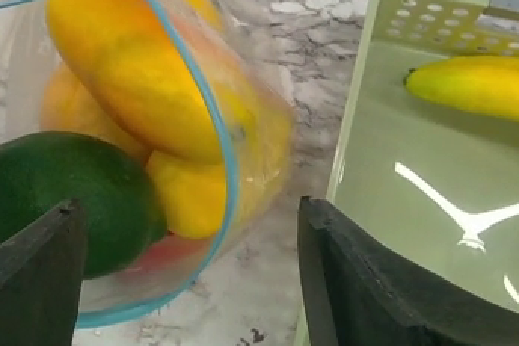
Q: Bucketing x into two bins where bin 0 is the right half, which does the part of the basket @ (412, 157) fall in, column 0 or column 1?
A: column 0
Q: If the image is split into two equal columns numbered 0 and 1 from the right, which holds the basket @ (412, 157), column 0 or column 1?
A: column 0
